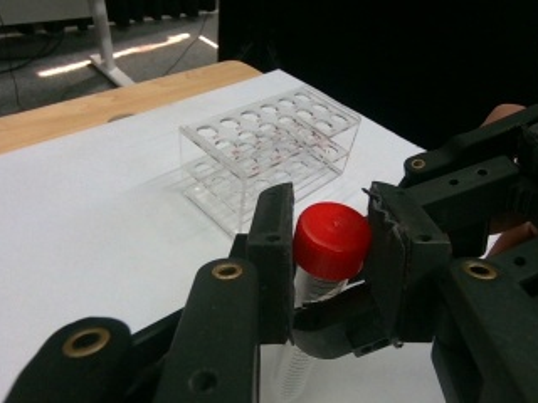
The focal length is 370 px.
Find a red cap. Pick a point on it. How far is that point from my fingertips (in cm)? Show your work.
Where the fingertips would meet: at (328, 226), depth ≈ 11.4 cm
Red cap: at (328, 244), depth ≈ 9.5 cm
Forward = object depth − fingertip depth = 9.5 − 11.4 = -1.9 cm
Right of the fingertips ≈ -0.2 cm
Down from the fingertips ≈ 0.3 cm
Total distance = √(forward² + right² + down²) = √((-1.9)² + (-0.2)² + 0.3²) = 1.9 cm
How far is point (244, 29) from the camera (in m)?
1.417
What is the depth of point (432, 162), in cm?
14.1
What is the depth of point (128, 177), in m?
0.347
